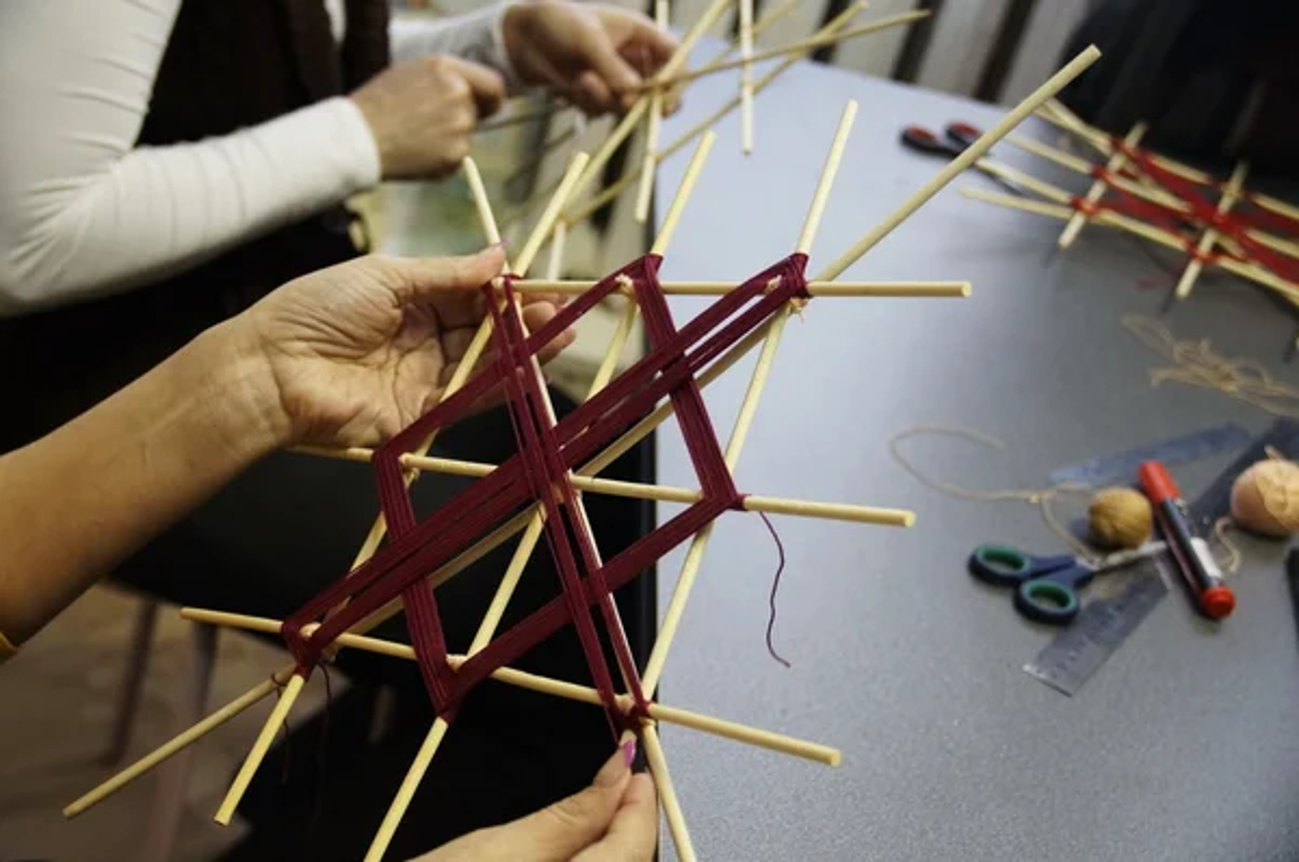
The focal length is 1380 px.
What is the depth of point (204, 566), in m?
0.84
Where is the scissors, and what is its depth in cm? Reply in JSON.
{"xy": [1046, 577], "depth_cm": 77.4}
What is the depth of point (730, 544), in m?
0.75
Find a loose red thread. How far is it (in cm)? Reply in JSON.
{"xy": [773, 590], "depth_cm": 67.4}
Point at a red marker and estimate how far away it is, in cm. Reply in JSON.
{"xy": [1187, 542], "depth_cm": 80.3}
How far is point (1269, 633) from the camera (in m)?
0.77
